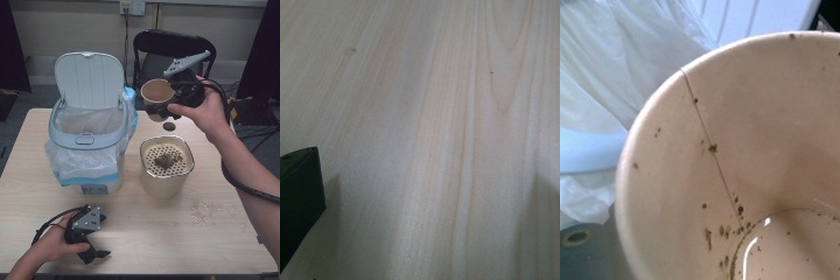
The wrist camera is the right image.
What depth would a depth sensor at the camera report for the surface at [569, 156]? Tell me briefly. Approximately 0.160 m.
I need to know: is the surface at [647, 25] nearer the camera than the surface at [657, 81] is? yes
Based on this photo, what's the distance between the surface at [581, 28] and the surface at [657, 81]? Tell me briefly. 0.099 m
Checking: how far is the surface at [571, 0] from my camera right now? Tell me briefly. It's roughly 0.274 m from the lens.
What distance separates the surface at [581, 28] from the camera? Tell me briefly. Depth: 0.289 m.
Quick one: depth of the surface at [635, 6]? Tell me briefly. Maybe 0.290 m.
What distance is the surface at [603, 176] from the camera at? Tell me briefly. 0.170 m from the camera.
